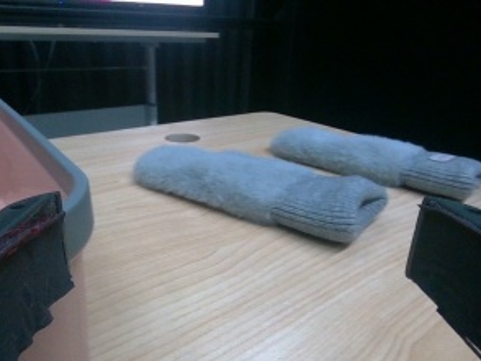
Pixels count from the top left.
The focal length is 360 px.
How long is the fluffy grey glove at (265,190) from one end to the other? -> 21.3 centimetres
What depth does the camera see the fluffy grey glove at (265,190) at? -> 28.1 centimetres
